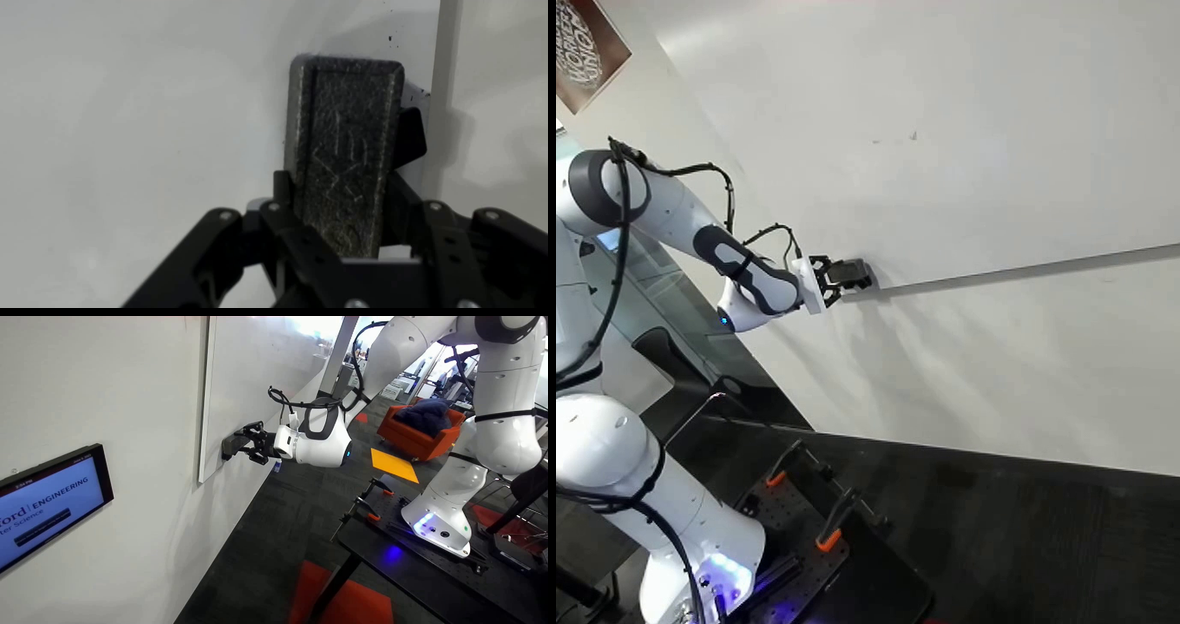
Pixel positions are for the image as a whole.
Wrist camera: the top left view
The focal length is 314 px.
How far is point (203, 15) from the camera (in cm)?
16.4
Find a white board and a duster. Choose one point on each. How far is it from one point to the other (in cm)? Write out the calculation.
White board: at (149, 107), depth ≈ 15.9 cm
Duster: at (350, 120), depth ≈ 15.5 cm
Difference in the image plane ≈ 10.1 cm
Depth difference = 15.9 - 15.5 = 0.4 cm
Straight-line distance = √(difference in the image plane² + depth difference²) = √(10.1² + 0.4²) = 10.1 cm
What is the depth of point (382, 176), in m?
0.160
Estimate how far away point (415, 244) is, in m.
0.121
